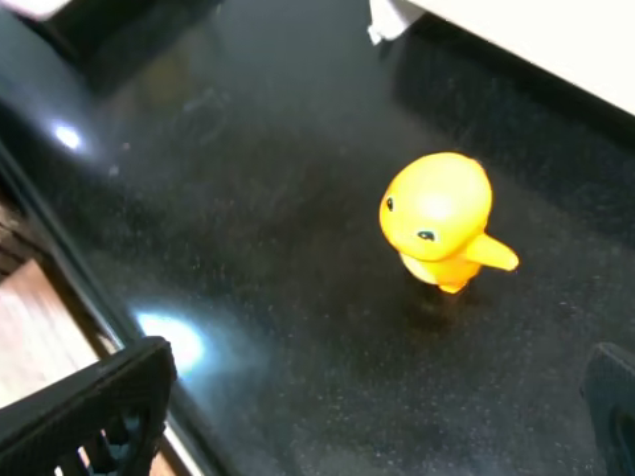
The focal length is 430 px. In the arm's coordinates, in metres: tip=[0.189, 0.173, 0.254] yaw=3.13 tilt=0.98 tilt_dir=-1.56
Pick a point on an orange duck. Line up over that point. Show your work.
Orange duck: pixel (443, 225)
Where the gripper would land: (382, 454)
Error right in the picture: about 0.039 m
Error up in the picture: about 0.116 m
Picture right, in the arm's axes = (cos(yaw), sin(yaw)) = (cos(3.13), sin(3.13)) = (-1.000, 0.012)
Picture up, in the arm's axes = (-sin(yaw), cos(yaw)) = (-0.012, -1.000)
Move = error right * picture right + error up * picture up = 0.039 * (-1.000, 0.012) + 0.116 * (-0.012, -1.000) = (-0.040, -0.116) m
Target = tip + move = (0.189, 0.173) + (-0.040, -0.116) = (0.149, 0.057) m
Distance to move = sqrt((-0.040)^2 + (-0.116)^2) = 0.123 m
Lined up to begin with (within 0.02 m)? 0.123 >= 0.02, so no
